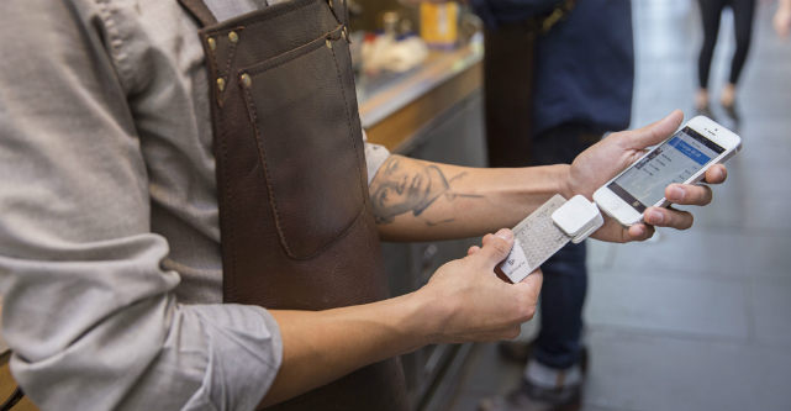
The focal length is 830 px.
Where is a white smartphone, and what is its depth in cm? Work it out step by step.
Position in the image: (666, 169)
Edge pixels: (604, 210), (728, 130)
Apparent size = √((728 - 604)² + (210 - 130)²) = 148 px
Actual size ≈ 12.5 cm
Distance from the camera = focal length · actual size / apparent size = 830 · 12.5 / 148 = 70.1 cm
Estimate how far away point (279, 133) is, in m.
0.579
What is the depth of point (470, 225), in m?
0.781
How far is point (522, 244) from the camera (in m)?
0.689
